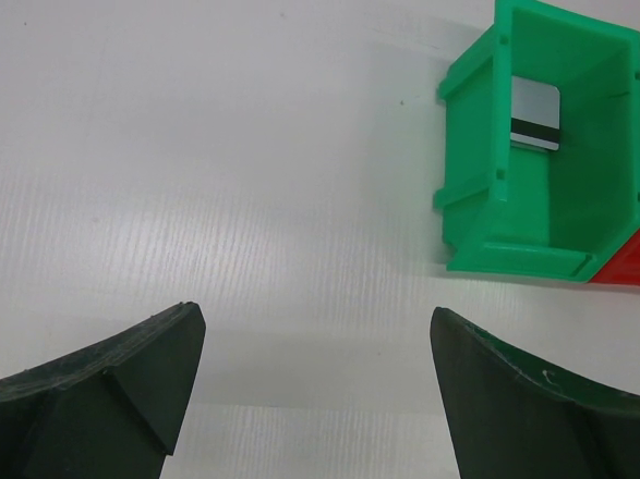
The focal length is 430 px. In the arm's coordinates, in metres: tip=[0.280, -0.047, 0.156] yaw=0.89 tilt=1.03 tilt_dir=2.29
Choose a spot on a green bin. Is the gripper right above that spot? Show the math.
Green bin: at (531, 211)
Where the gripper would land: (266, 312)
Error right in the image ≈ 0.216 m
Error up in the image ≈ 0.085 m
Image right, in the arm's axes = (cos(yaw), sin(yaw)) = (cos(0.89), sin(0.89)) = (0.629, 0.777)
Image up, in the arm's axes = (-sin(yaw), cos(yaw)) = (-0.777, 0.629)
Move = error right · image right + error up · image up = 0.216 · (0.629, 0.777) + 0.085 · (-0.777, 0.629) = (0.070, 0.221) m
Target = tip + move = (0.280, -0.047) + (0.070, 0.221) = (0.350, 0.174) m
Length of the move = √(0.070² + 0.221²) = 0.232 m
Lined up (within 0.02 m)? 0.232 ≥ 0.02, so no
